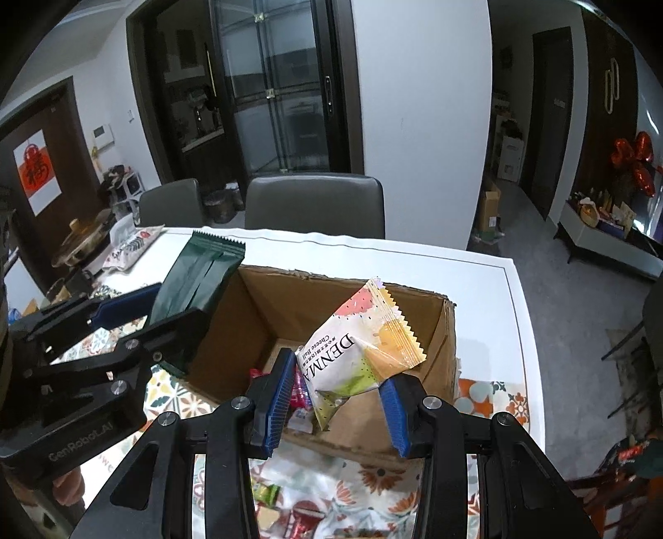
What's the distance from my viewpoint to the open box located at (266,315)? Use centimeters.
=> 32.9
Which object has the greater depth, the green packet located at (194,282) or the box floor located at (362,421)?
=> box floor
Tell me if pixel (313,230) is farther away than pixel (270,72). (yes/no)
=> no
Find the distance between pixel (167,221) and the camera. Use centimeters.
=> 77.1
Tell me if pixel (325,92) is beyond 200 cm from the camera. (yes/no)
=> no
